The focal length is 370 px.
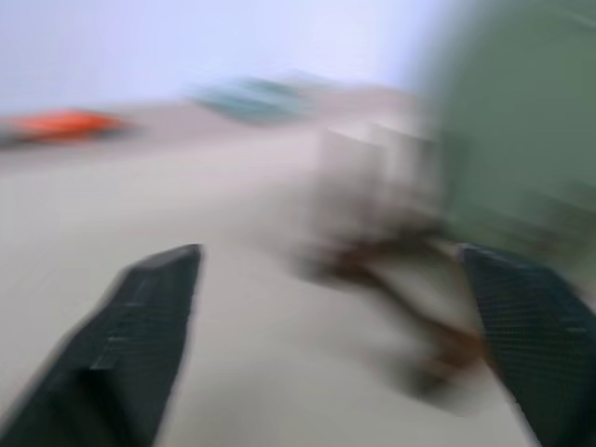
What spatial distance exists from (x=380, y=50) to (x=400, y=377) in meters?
0.773

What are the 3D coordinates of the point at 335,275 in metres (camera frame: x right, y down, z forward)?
(0.026, 0.034, 0.249)

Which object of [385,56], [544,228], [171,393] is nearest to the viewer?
[171,393]

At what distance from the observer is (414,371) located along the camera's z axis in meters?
0.189

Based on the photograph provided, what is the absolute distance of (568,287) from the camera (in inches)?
2.75

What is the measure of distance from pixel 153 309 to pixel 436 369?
0.157m

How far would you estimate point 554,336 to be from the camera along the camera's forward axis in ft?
0.215

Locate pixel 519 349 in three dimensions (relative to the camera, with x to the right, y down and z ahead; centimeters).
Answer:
(4.6, 2.6, 7.5)

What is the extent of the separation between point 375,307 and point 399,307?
0.016 meters

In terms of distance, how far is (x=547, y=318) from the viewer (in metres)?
0.067

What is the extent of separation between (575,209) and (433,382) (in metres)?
0.119

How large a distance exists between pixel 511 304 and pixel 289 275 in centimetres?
17.3

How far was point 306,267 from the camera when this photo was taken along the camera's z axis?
0.827 feet

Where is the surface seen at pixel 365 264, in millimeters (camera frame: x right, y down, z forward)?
(47, 27, 256)

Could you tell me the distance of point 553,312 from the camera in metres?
0.066

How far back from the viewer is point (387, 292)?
0.240 metres

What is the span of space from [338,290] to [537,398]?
16.8 cm

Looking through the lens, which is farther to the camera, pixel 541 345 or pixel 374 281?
pixel 374 281

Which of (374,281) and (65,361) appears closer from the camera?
(65,361)

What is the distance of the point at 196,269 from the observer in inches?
3.86

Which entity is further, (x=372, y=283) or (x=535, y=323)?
(x=372, y=283)

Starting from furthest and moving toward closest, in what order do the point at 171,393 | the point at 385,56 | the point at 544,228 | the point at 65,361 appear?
the point at 385,56
the point at 544,228
the point at 171,393
the point at 65,361

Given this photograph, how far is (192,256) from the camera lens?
95 millimetres
